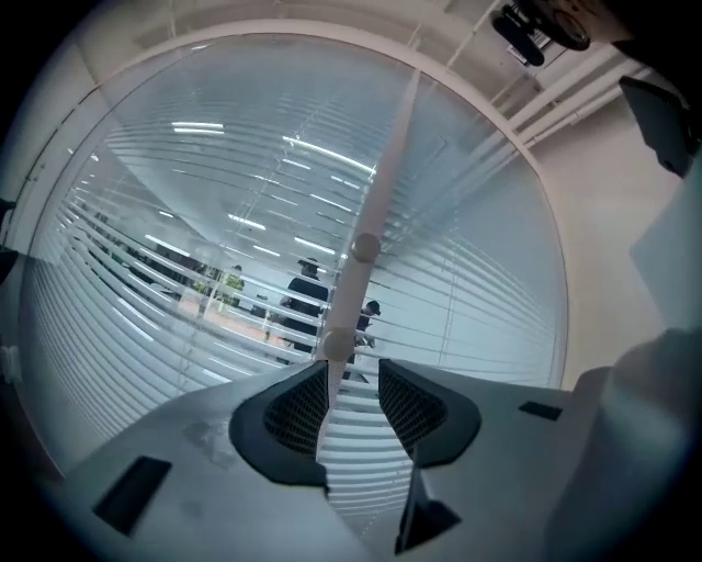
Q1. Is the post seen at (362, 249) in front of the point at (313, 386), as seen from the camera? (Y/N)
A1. N

